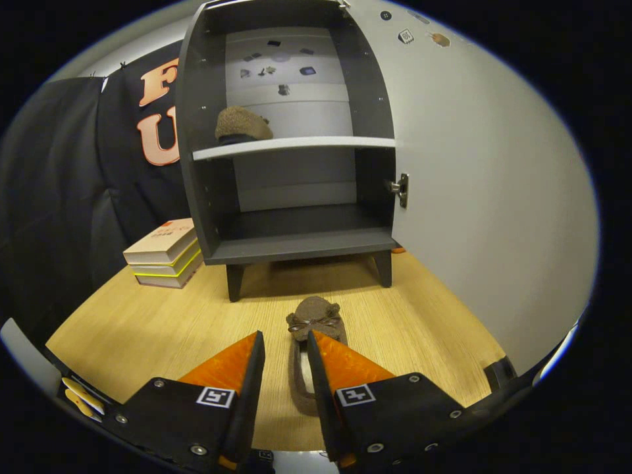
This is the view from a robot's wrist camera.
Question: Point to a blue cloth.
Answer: I can't find the blue cloth in this picture.

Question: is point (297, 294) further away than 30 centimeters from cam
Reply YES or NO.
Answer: YES

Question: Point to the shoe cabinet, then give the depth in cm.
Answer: (291, 131), 51.6 centimeters

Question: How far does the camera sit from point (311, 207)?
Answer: 55.8 centimeters

